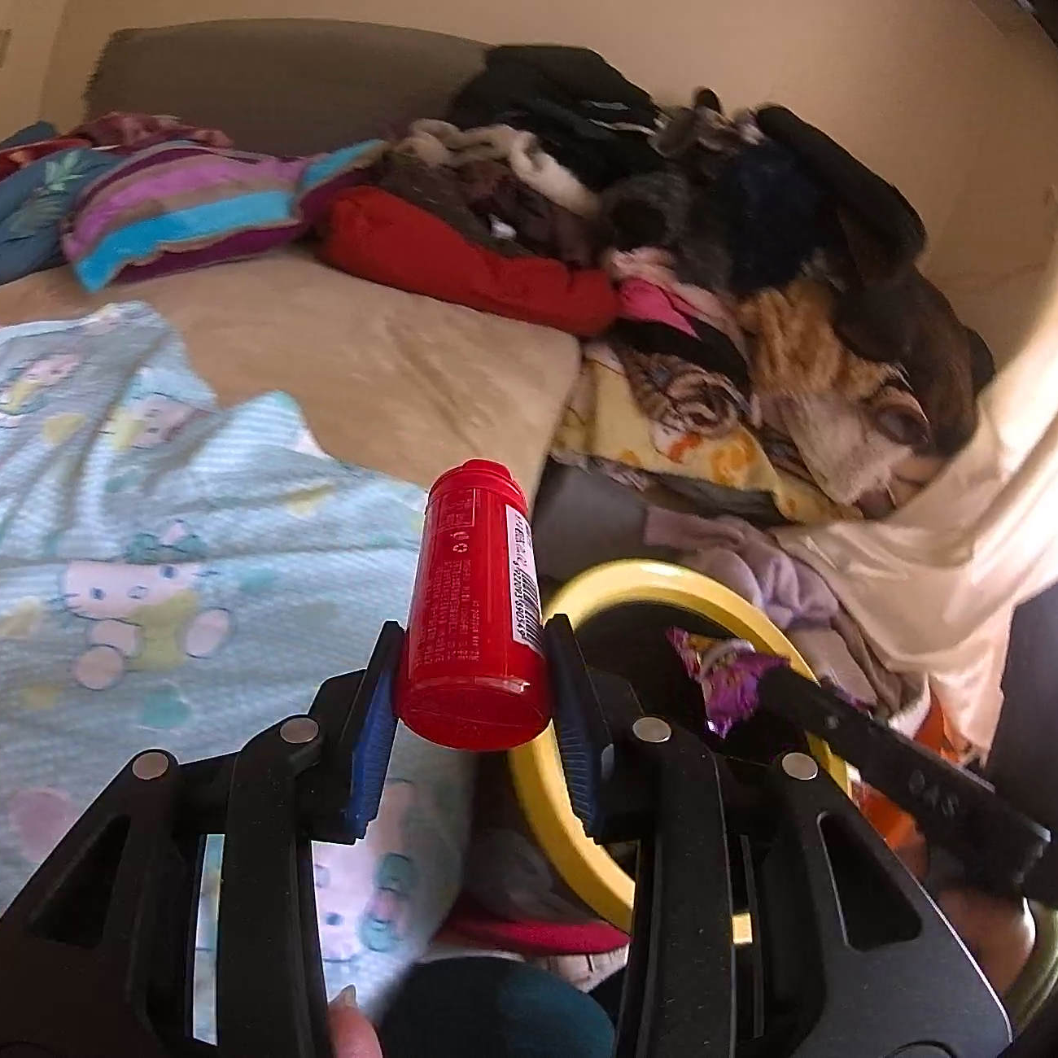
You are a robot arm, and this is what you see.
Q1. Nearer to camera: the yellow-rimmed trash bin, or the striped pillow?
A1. yellow-rimmed trash bin

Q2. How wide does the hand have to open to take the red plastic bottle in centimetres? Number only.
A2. 3.1

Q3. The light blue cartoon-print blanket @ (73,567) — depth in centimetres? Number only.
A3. 21.9

